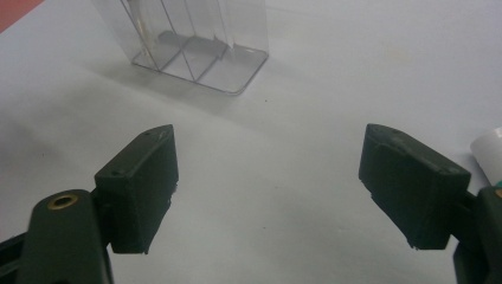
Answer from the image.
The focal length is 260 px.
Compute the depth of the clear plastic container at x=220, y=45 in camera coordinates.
168 mm.
